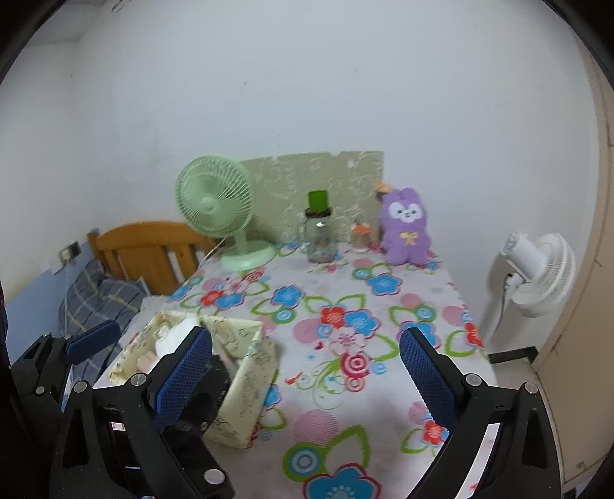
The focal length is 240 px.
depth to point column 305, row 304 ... 49.2 centimetres
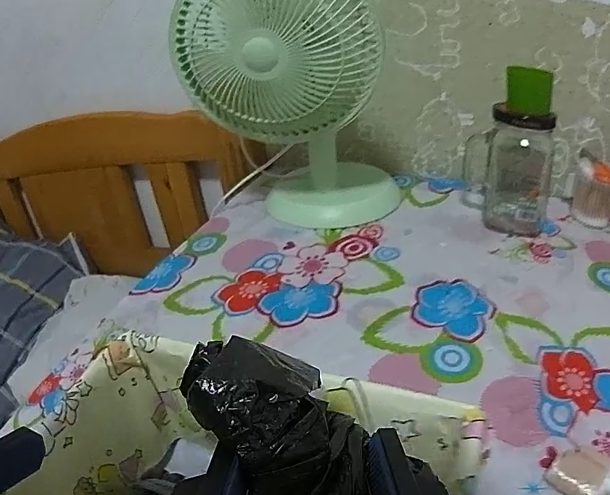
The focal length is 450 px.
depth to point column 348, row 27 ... 37.1 centimetres
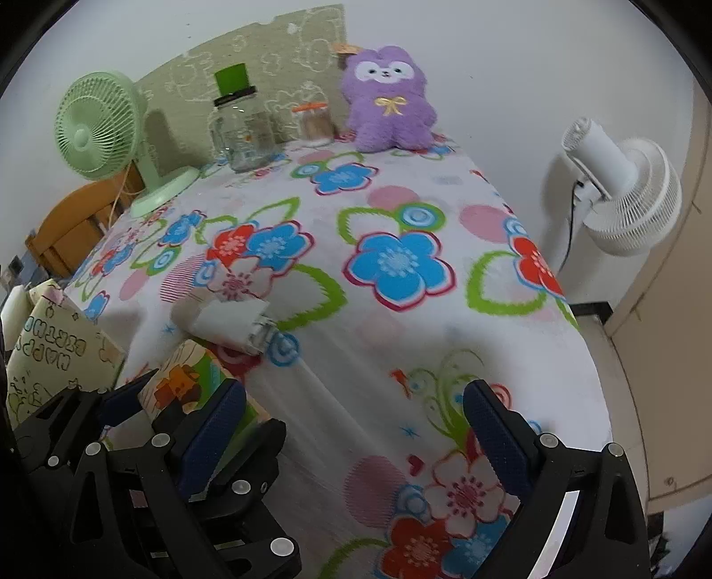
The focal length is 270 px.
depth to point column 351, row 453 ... 12.0 centimetres
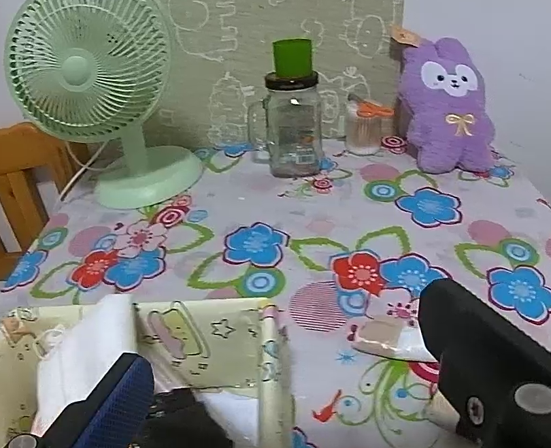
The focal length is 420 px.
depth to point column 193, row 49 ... 62.9 centimetres
